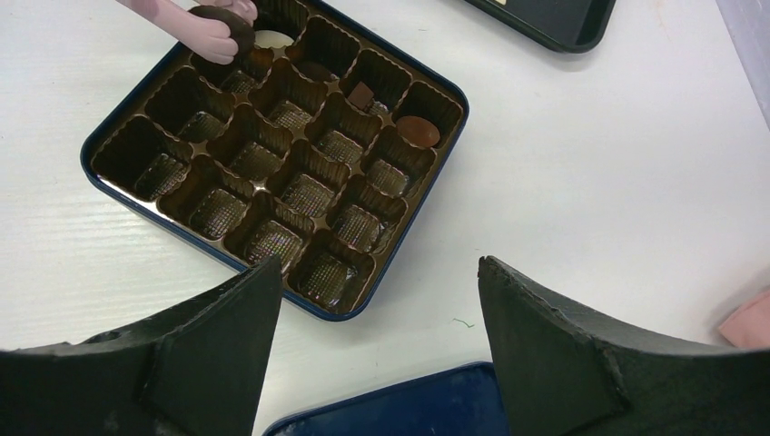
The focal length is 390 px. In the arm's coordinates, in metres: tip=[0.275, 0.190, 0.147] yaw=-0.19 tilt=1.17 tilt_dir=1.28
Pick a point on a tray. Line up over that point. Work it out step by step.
Tray: at (236, 150)
Where the gripper would land: (337, 293)
Error right in the picture ≈ -0.076 m
Error up in the picture ≈ 0.097 m
Picture right, in the arm's axes = (cos(yaw), sin(yaw)) = (cos(-0.19), sin(-0.19)) = (0.982, -0.189)
Picture up, in the arm's axes = (-sin(yaw), cos(yaw)) = (0.189, 0.982)
Move = error right × picture right + error up × picture up = -0.076 × (0.982, -0.189) + 0.097 × (0.189, 0.982) = (-0.056, 0.110) m
New position = tip + move = (0.275, 0.190) + (-0.056, 0.110) = (0.219, 0.300) m
Distance to move = √((-0.056)² + 0.110²) = 0.123 m
Already lined up (within 0.02 m)? 0.123 ≥ 0.02, so no
